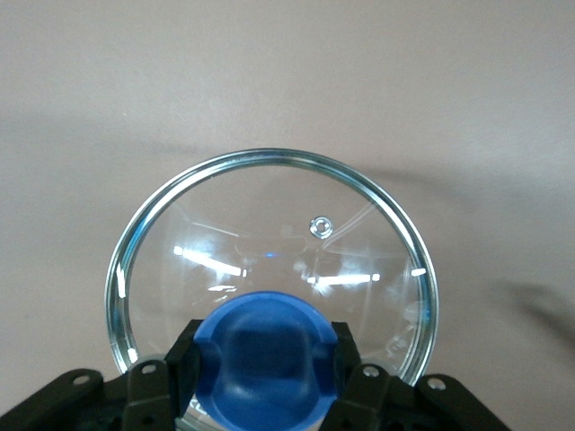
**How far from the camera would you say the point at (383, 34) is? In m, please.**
Somewhere near 0.297 m.

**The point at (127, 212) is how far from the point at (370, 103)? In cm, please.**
Looks like 25.9 cm.

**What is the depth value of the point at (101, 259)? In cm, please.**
The camera is 36.5 cm from the point at (101, 259).

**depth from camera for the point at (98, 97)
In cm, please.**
About 32.9 cm from the camera.

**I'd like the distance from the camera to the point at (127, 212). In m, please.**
Its depth is about 0.351 m.

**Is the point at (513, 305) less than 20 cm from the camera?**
no

